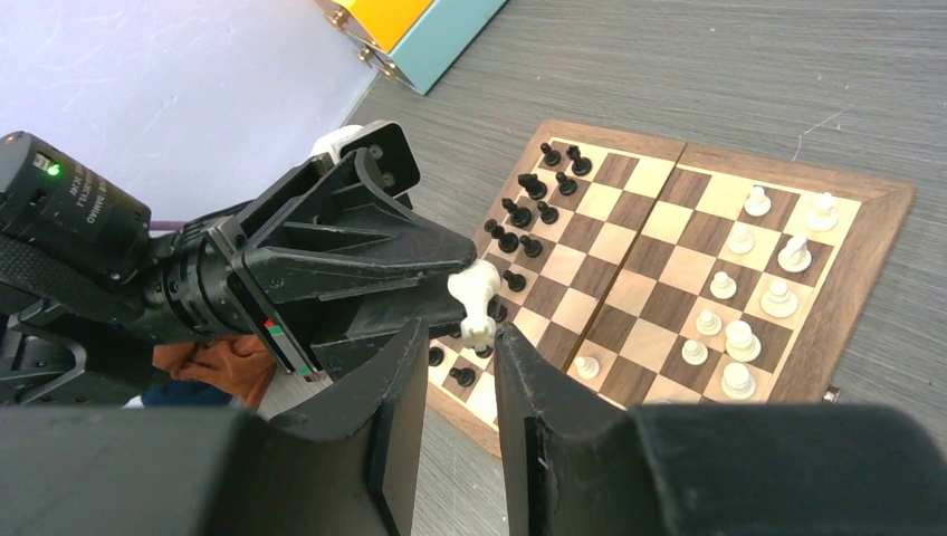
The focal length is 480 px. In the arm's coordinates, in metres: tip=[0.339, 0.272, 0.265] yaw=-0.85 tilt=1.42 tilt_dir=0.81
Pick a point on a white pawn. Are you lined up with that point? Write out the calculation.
White pawn: pixel (757, 203)
Going straight down, the gripper lands at: (463, 336)
Gap right in the image ≈ 0.117 m
Gap up in the image ≈ 0.149 m
Image right, in the arm's axes = (cos(yaw), sin(yaw)) = (cos(-0.85), sin(-0.85)) = (0.660, -0.751)
Image up, in the arm's axes = (-sin(yaw), cos(yaw)) = (0.751, 0.660)
Move = gap right × image right + gap up × image up = 0.117 × (0.660, -0.751) + 0.149 × (0.751, 0.660) = (0.189, 0.010) m
New position = tip + move = (0.339, 0.272) + (0.189, 0.010) = (0.528, 0.282) m
Distance to move = √(0.189² + 0.010²) = 0.189 m
Lined up (within 0.02 m)? 0.189 ≥ 0.02, so no
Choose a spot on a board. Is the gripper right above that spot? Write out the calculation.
Board: pixel (586, 240)
Going straight down, the gripper lands at: (463, 336)
Gap right in the image ≈ -0.005 m, after correcting for the viewing angle (in raw pixels, the point is right of the landing spot)
Gap up in the image ≈ 0.161 m
Image right, in the arm's axes = (cos(yaw), sin(yaw)) = (cos(-0.85), sin(-0.85)) = (0.660, -0.751)
Image up, in the arm's axes = (-sin(yaw), cos(yaw)) = (0.751, 0.660)
Move = gap right × image right + gap up × image up = -0.005 × (0.660, -0.751) + 0.161 × (0.751, 0.660) = (0.118, 0.110) m
New position = tip + move = (0.339, 0.272) + (0.118, 0.110) = (0.457, 0.382) m
Distance to move = √(0.118² + 0.110²) = 0.161 m
Lined up (within 0.02 m)? 0.161 ≥ 0.02, so no
